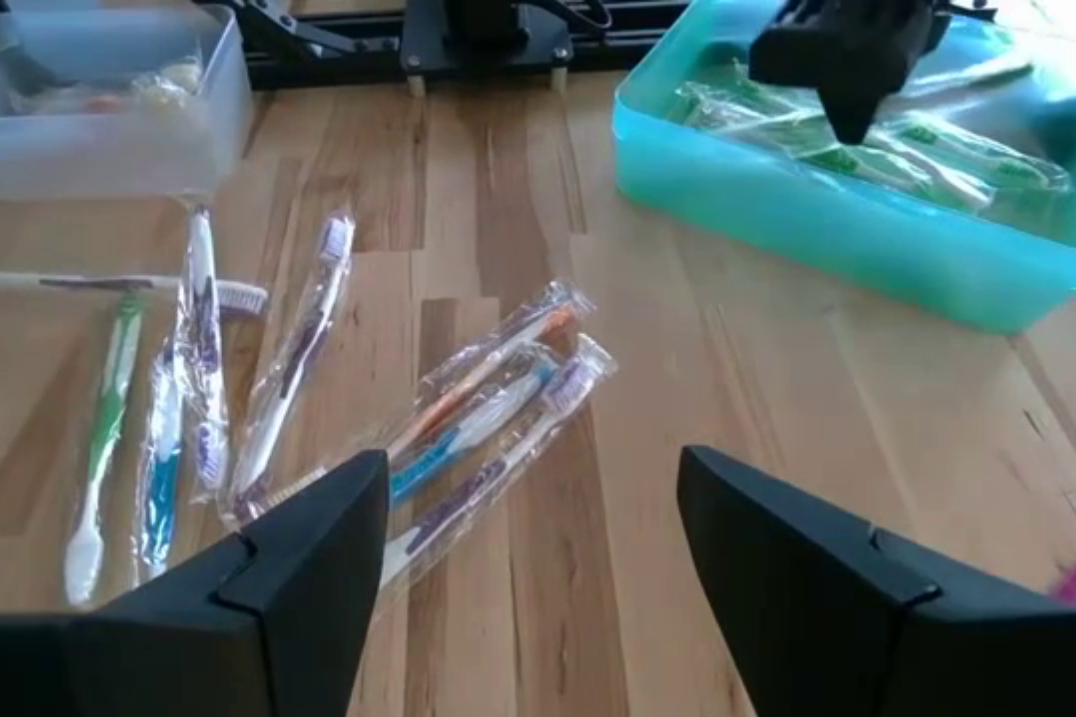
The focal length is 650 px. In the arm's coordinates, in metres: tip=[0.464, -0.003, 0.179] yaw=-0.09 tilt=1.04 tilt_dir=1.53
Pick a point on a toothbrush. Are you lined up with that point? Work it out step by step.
Toothbrush: pixel (82, 562)
Going straight down, the gripper lands at: (549, 696)
Offset right in the picture ~ -0.197 m
Offset up in the picture ~ 0.049 m
Picture right, in the arm's axes = (cos(yaw), sin(yaw)) = (cos(-0.09), sin(-0.09)) = (0.996, -0.090)
Picture up, in the arm's axes = (-sin(yaw), cos(yaw)) = (0.090, 0.996)
Move = offset right * picture right + offset up * picture up = -0.197 * (0.996, -0.090) + 0.049 * (0.090, 0.996) = (-0.192, 0.067) m
New position = tip + move = (0.464, -0.003) + (-0.192, 0.067) = (0.272, 0.064) m
Distance to move = sqrt((-0.192)**2 + 0.067**2) = 0.203 m
Lined up (within 0.02 m)? 0.203 >= 0.02, so no
